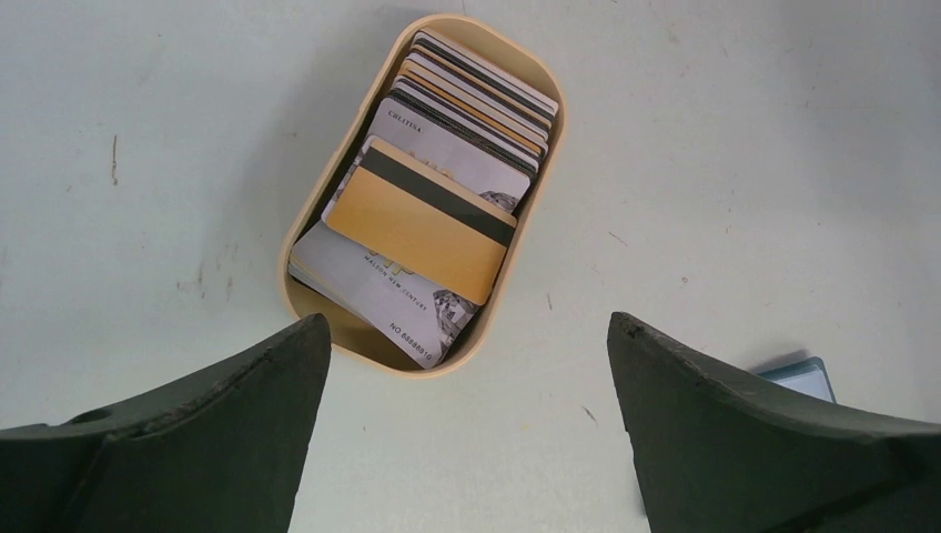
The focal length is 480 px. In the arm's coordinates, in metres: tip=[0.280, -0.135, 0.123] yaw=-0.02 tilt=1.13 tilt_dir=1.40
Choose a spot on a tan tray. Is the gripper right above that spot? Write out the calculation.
Tan tray: pixel (361, 339)
Spot straight below the gripper: (415, 342)
Offset right in the image ≈ -0.025 m
Offset up in the image ≈ 0.001 m
Image right, in the arm's axes = (cos(yaw), sin(yaw)) = (cos(-0.02), sin(-0.02)) = (1.000, -0.020)
Image up, in the arm's axes = (-sin(yaw), cos(yaw)) = (0.020, 1.000)
Move = offset right · image right + offset up · image up = -0.025 · (1.000, -0.020) + 0.001 · (0.020, 1.000) = (-0.025, 0.002) m
Target = tip + move = (0.280, -0.135) + (-0.025, 0.002) = (0.255, -0.133) m
Length of the move = √((-0.025)² + 0.002²) = 0.025 m
Lined up (within 0.02 m)? 0.025 ≥ 0.02, so no
